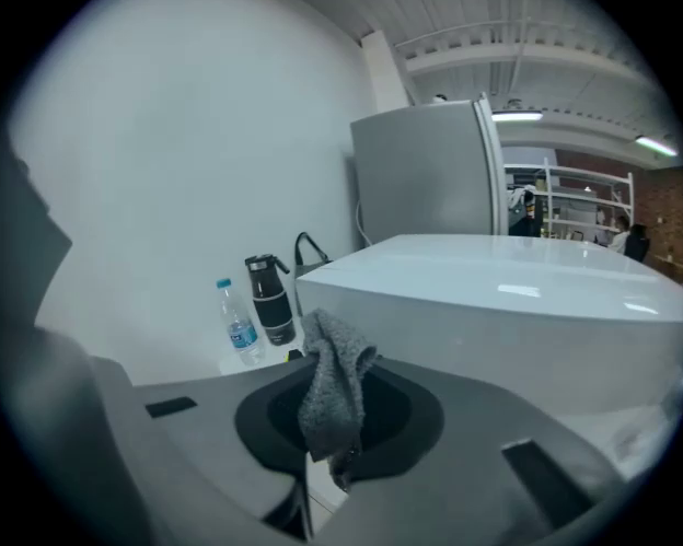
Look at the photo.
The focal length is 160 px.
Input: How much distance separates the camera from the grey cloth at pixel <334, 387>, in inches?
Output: It's roughly 3.1 inches from the lens.
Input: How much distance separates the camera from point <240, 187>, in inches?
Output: It's about 15.2 inches away.
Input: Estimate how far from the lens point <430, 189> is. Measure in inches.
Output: About 20.2 inches from the camera.
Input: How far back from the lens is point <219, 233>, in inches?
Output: Point <219, 233> sits about 14.2 inches away.
